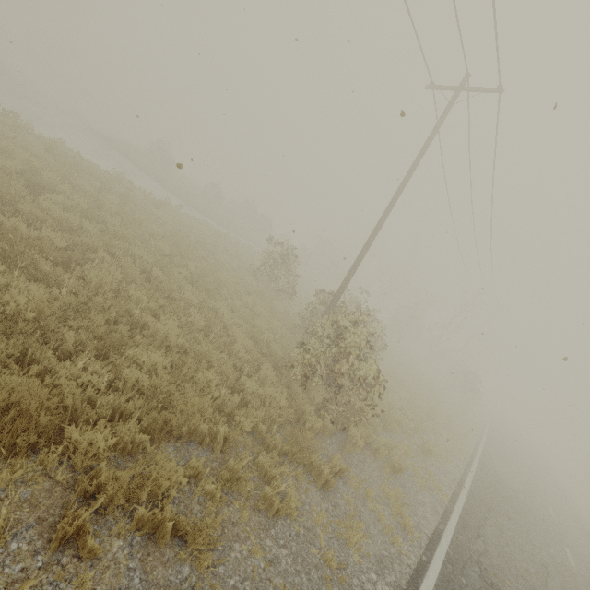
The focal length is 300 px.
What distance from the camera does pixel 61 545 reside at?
2707mm

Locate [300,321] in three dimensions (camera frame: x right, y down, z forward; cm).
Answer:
(22, 115, 1287)

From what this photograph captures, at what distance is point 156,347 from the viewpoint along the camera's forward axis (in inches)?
228

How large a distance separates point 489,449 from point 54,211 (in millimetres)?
23815

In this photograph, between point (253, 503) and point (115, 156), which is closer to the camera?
point (253, 503)

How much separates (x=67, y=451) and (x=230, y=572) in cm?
238

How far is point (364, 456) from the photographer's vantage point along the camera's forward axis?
7723mm

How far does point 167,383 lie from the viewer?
4867mm

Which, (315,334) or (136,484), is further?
(315,334)

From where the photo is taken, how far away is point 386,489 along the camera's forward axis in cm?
714

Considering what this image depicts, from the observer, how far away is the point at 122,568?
9.41 ft

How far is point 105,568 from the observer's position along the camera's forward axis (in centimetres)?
279

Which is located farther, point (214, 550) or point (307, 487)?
point (307, 487)

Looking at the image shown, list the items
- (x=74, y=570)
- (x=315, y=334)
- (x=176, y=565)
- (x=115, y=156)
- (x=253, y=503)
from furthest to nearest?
(x=115, y=156) > (x=315, y=334) > (x=253, y=503) > (x=176, y=565) > (x=74, y=570)

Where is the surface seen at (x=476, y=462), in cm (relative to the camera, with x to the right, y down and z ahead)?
(841, 777, 1370)

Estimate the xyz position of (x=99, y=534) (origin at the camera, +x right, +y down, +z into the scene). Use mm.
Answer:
(-1943, 2373, 2926)

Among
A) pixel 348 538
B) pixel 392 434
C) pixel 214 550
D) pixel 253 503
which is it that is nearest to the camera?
pixel 214 550

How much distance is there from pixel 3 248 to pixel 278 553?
663 centimetres

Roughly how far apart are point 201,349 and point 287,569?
12.8 ft

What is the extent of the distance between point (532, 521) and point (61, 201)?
1978 cm

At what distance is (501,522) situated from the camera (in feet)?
30.8
